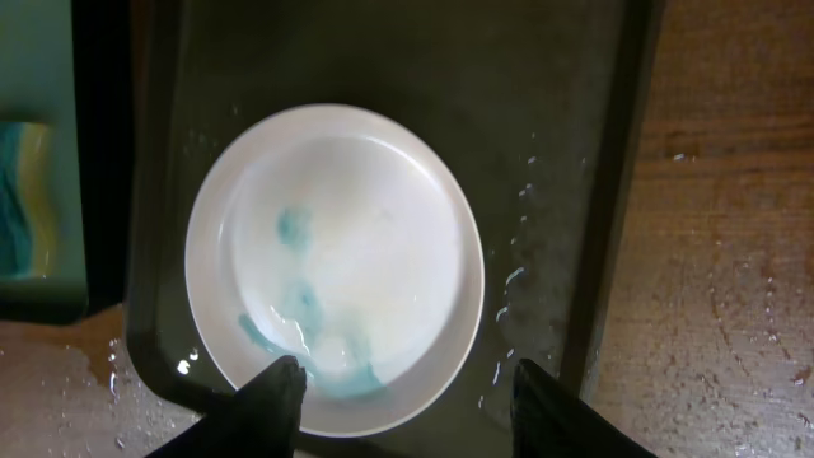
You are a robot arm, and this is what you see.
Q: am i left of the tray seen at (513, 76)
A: yes
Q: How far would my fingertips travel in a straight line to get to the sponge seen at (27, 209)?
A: I estimate 34.9 cm.
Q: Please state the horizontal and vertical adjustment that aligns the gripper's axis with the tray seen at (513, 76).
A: It's 5.8 cm right and 5.3 cm up.
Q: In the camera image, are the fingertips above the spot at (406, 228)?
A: No.
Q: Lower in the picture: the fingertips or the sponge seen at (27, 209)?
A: In the picture, the fingertips appear lower than the sponge seen at (27, 209).
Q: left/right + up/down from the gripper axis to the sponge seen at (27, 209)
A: You'd move 27.9 cm left and 4.2 cm down.
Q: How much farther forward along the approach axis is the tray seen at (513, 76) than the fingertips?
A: That'd be 16.2 cm.
